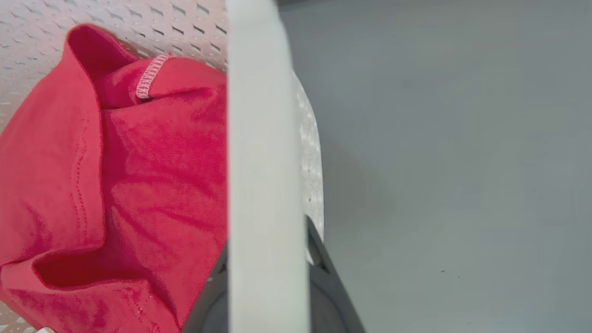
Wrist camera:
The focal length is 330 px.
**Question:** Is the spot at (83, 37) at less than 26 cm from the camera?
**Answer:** Yes.

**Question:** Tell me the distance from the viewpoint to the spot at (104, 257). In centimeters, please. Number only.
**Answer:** 15.6

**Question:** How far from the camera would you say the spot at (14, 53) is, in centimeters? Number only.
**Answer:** 15.4

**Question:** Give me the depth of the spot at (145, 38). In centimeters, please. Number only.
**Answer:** 15.4

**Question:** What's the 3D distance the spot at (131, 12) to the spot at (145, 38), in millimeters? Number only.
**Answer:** 17

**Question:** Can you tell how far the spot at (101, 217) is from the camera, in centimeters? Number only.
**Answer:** 15.1

